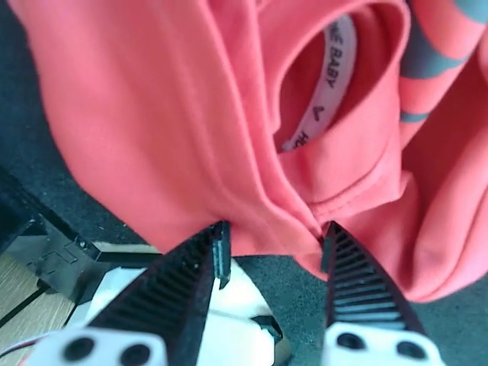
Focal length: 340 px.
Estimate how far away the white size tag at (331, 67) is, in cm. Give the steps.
Actual size ≈ 4.2 cm
Endpoints: (305, 142), (350, 17)
Size in the image = √((350 - 305)² + (142 - 17)²) = 133 px
Distance from the camera = focal length × actual size / size in the image = 340 × 4.2 / 133 = 10.7 cm
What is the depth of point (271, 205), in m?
0.12
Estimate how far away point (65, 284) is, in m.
0.17
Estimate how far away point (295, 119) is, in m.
0.12
